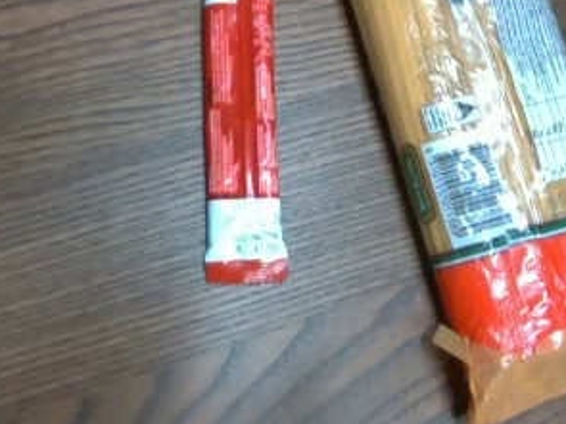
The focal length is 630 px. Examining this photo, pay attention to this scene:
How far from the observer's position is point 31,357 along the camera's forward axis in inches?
9.28

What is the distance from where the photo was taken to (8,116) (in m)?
0.248

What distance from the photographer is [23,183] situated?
0.245m

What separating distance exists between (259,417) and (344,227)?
0.085 m

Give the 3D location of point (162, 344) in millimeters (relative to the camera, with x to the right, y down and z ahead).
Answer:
(-48, 53, 245)

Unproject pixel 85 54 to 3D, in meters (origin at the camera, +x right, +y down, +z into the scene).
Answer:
(-0.082, -0.065, 0.257)

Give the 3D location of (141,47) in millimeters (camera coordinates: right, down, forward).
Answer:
(-60, -69, 262)

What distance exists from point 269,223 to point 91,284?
75 mm

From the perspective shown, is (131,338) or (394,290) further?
(394,290)

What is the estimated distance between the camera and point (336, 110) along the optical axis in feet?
0.894

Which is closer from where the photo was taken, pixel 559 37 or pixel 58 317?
pixel 58 317

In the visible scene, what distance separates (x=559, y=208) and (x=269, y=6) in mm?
144

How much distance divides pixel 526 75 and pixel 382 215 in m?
0.080

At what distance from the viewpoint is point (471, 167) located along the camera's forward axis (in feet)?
0.817

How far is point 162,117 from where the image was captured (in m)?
0.259

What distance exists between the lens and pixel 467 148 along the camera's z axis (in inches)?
9.83

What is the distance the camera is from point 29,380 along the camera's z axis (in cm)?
23.4

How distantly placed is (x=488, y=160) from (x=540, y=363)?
0.273ft

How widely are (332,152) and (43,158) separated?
0.391 feet

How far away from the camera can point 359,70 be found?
0.277 metres
